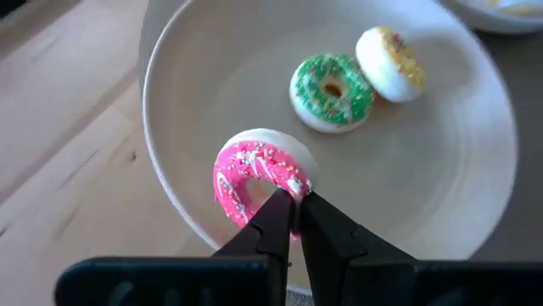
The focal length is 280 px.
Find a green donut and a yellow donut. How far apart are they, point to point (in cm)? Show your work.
Green donut: at (333, 91), depth ≈ 15.9 cm
Yellow donut: at (389, 62), depth ≈ 14.9 cm
Offset across the image ≈ 3.2 cm
Depth offset = 15.9 - 14.9 = 1.0 cm
Total distance = √(offset across the image² + depth offset²) = √(3.2² + 1.0²) = 3.4 cm
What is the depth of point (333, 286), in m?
0.066
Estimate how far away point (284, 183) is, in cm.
10.0
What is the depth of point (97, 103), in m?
0.164
